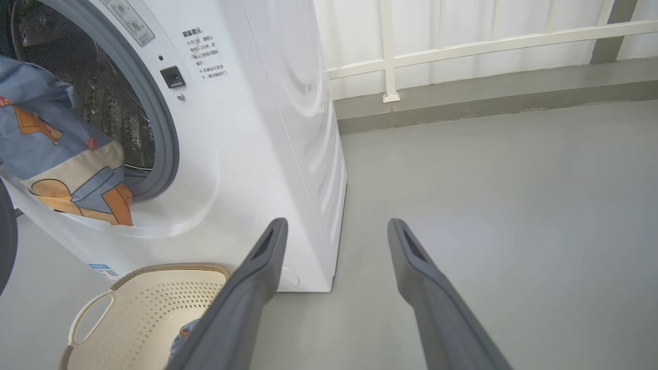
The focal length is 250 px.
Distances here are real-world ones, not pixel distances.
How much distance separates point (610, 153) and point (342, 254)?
756mm

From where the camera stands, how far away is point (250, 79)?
0.854 feet

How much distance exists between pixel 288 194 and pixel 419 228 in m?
0.376

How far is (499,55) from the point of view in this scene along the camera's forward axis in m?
1.012

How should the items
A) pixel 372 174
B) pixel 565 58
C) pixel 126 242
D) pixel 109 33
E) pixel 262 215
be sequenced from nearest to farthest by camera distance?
pixel 109 33
pixel 262 215
pixel 126 242
pixel 372 174
pixel 565 58

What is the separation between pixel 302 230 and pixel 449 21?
0.953 m

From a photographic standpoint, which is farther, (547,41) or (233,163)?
(547,41)

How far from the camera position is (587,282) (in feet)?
1.379

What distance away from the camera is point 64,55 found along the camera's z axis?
0.419 m

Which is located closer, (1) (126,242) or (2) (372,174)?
(1) (126,242)

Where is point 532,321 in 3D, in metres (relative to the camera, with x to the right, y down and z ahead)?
(0.323, 0.218, 0.397)

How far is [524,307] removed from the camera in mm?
416

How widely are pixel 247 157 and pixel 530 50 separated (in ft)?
4.027

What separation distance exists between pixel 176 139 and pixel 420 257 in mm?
347

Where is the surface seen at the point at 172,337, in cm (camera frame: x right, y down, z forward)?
(-32.6, 31.5, 51.3)

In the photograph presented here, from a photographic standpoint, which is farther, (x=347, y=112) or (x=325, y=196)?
(x=347, y=112)

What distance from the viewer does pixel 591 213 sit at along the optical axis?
0.523 m

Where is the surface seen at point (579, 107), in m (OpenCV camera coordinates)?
(0.855, -0.268, 0.848)

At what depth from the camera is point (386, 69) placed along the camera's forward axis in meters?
0.963

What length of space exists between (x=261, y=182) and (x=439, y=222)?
1.453 ft

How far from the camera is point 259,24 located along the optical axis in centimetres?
27.7

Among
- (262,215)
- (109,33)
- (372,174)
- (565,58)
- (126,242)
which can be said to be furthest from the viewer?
(565,58)

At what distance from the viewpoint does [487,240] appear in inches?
20.90
